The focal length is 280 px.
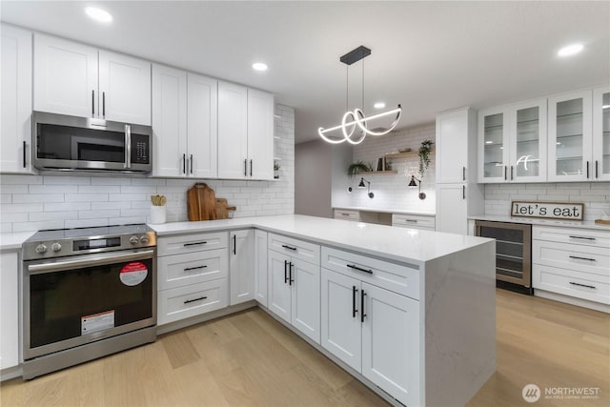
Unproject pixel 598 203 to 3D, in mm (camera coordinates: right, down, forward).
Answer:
(3545, 0, 3334)

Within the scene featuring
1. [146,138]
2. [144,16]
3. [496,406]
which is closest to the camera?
[496,406]

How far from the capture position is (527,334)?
2482mm

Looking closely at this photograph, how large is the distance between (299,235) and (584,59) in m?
3.08

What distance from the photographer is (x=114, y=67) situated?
2430 mm

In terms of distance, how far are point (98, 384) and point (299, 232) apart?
5.56ft

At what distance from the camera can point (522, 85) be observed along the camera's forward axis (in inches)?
123

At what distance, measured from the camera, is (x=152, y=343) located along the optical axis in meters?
2.32

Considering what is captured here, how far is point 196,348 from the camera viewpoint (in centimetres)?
225

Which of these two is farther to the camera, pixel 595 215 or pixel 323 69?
pixel 595 215

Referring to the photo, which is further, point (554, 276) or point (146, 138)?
point (554, 276)

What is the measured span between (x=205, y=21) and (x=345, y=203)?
478 centimetres

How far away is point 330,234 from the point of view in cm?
210

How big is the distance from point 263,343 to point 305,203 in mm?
4645

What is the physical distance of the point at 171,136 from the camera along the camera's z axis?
2734mm

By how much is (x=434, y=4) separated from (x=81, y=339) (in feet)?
11.2

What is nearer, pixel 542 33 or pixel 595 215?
pixel 542 33

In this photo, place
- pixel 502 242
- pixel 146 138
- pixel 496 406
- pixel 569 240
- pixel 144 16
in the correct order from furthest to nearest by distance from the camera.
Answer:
pixel 502 242 > pixel 569 240 > pixel 146 138 > pixel 144 16 > pixel 496 406

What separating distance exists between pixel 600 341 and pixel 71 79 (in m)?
4.95

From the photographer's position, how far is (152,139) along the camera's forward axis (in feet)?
8.47

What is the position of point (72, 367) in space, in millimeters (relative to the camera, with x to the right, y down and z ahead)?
(-1686, 1191, 2002)

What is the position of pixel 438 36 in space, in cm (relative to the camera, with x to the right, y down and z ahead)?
(105, -131, 217)

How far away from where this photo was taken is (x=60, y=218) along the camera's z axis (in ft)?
7.93
